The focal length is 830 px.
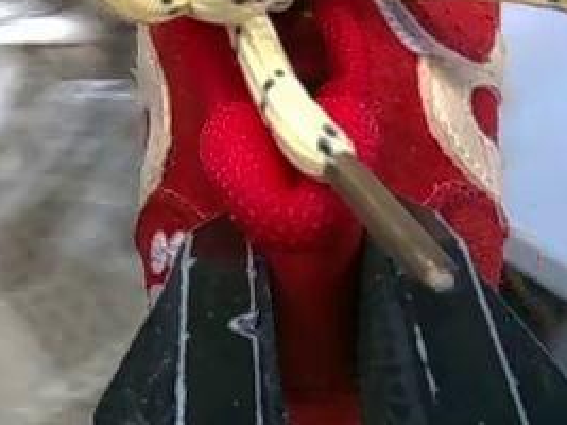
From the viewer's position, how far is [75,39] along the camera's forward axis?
0.992ft

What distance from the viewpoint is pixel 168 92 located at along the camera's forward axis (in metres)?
0.09

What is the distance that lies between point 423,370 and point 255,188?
0.87 inches

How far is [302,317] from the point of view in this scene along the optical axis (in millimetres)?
83

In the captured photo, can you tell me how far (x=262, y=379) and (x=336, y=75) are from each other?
0.04 m

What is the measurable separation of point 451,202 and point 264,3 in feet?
0.11

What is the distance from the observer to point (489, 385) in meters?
0.07

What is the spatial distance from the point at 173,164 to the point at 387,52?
27mm

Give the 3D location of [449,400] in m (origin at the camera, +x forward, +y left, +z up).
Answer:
(0.066, -0.012, -0.014)

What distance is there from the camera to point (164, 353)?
0.07 metres

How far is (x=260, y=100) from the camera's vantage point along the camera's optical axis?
0.08 m

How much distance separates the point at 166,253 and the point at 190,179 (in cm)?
1.0

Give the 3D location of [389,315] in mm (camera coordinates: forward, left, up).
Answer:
(73, -9, -9)

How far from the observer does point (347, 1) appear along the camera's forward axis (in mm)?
89

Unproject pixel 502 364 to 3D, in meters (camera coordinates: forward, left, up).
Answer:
(0.069, -0.017, -0.012)

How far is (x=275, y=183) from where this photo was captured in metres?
0.08

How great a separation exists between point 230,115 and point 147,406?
0.03 m

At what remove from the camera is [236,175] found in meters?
0.08
